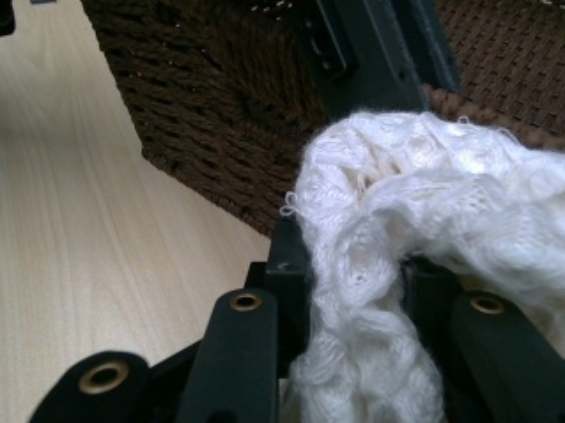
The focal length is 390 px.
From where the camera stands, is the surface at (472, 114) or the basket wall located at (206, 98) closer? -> The surface at (472, 114), it seems.
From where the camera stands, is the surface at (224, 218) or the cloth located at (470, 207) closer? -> The cloth located at (470, 207), it seems.
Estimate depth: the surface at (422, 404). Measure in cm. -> It's about 6.7 cm away.
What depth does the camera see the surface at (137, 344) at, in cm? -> Approximately 17.7 cm.
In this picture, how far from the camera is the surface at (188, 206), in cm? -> Estimated at 22.7 cm.
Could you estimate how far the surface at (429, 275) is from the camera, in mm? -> About 73 mm.
